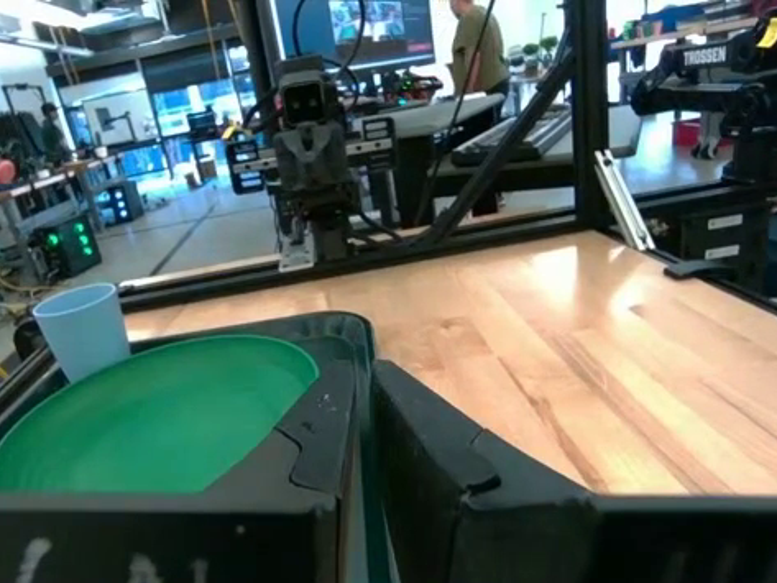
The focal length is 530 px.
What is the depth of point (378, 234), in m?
0.816
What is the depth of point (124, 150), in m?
5.227
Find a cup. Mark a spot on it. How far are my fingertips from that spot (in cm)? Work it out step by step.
Where the fingertips would meet: pixel (362, 393), depth ≈ 11.0 cm
Cup: pixel (76, 314), depth ≈ 48.8 cm
Ahead = object depth - fingertip depth = 48.8 - 11.0 = 37.8 cm
Right of the fingertips ≈ -22.8 cm
Down from the fingertips ≈ -0.6 cm
Straight-line distance = sqrt(ahead^2 + right^2 + down^2) = sqrt(37.8^2 + (-22.8)^2 + (-0.6)^2) = 44.1 cm
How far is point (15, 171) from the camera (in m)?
4.460
